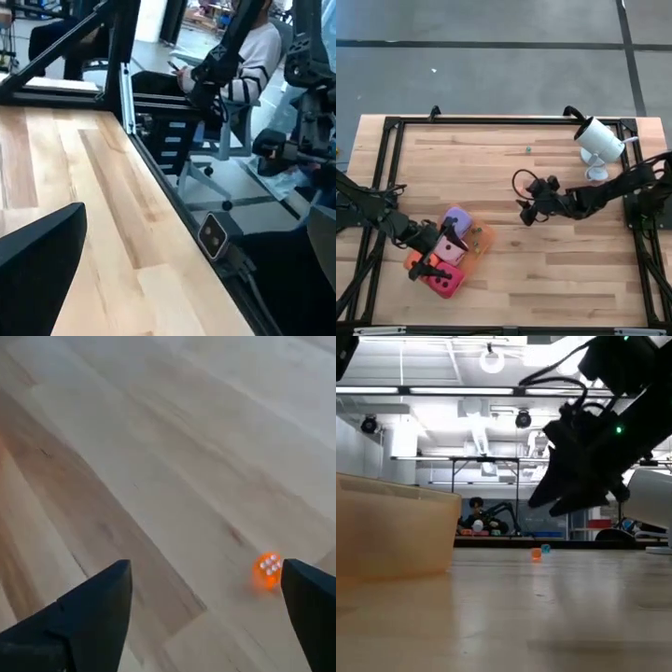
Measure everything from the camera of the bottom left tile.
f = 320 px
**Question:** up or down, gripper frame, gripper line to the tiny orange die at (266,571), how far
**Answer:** 3.5cm down

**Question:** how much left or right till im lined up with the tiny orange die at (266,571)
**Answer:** 3.5cm right

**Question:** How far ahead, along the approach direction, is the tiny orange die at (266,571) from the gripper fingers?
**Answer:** 5.7cm

